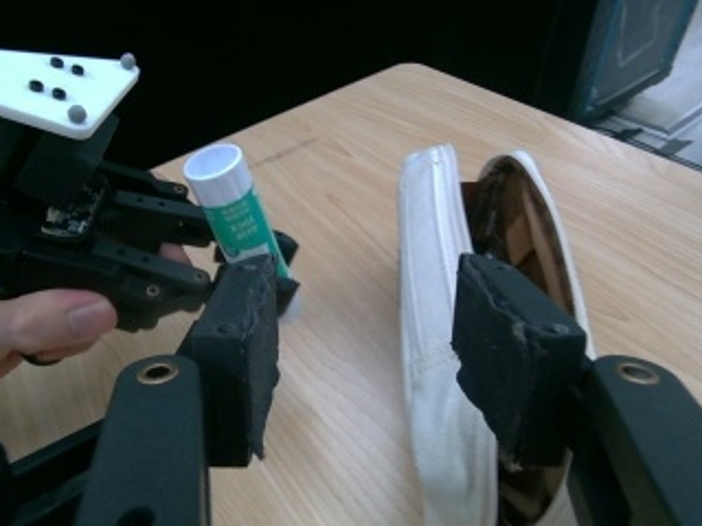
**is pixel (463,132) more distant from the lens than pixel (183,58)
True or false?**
False

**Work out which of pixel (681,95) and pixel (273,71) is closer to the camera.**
Going with pixel (273,71).

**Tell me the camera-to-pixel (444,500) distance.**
It's roughly 164 mm from the lens.

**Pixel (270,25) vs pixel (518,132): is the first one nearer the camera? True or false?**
False

